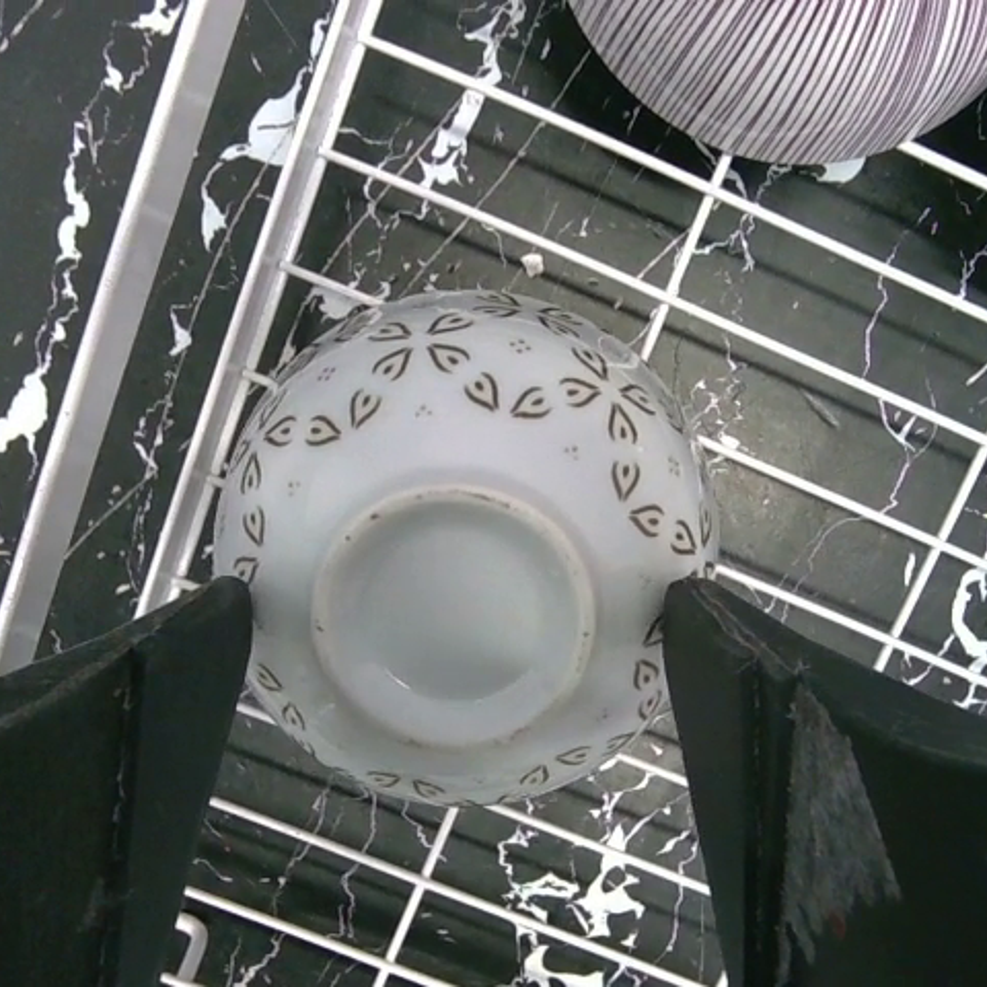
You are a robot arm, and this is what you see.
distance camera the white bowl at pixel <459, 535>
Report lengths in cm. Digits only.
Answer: 13.1
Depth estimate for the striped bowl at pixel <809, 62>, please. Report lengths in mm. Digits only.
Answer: 154
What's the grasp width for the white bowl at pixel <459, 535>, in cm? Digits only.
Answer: 9.4
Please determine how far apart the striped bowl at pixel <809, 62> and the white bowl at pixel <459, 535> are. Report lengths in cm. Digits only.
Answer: 11.4
